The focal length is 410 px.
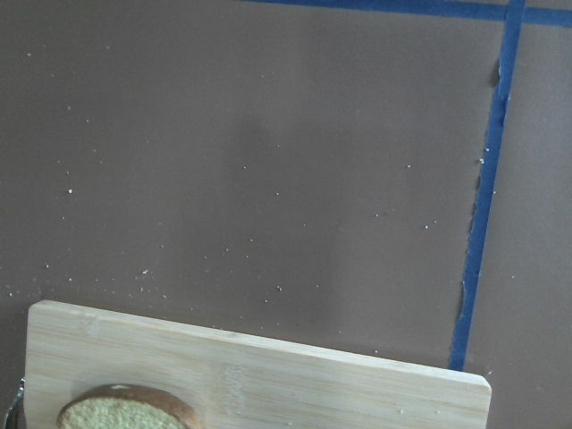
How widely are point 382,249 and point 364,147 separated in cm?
7.1

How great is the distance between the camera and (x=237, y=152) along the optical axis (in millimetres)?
294

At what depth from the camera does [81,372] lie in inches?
12.10

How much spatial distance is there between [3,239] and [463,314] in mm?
350

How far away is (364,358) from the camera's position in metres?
0.288

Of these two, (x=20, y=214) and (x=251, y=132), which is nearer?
(x=251, y=132)

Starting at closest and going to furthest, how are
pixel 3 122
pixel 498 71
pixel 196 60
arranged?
1. pixel 498 71
2. pixel 196 60
3. pixel 3 122

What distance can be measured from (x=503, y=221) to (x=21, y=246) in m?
0.356

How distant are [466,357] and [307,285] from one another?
12.0 cm

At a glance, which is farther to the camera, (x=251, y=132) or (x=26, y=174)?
(x=26, y=174)

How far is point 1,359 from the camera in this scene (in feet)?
1.094

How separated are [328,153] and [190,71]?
0.114 m

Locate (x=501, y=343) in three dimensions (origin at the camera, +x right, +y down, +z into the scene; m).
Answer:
(0.147, 0.089, 0.282)

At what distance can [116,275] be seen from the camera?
314mm

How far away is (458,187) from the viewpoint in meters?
0.276

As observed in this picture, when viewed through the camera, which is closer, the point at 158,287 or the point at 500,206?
the point at 500,206

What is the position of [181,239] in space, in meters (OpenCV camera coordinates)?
(-0.078, 0.019, 0.305)

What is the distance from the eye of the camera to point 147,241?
30.9 centimetres

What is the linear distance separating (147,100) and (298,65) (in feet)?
0.367

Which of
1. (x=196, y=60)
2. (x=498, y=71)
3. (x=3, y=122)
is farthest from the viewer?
(x=3, y=122)

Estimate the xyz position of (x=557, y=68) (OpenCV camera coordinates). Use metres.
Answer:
(0.173, -0.093, 0.263)

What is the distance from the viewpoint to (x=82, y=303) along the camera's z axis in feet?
1.049

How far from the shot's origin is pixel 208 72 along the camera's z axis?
11.49 inches
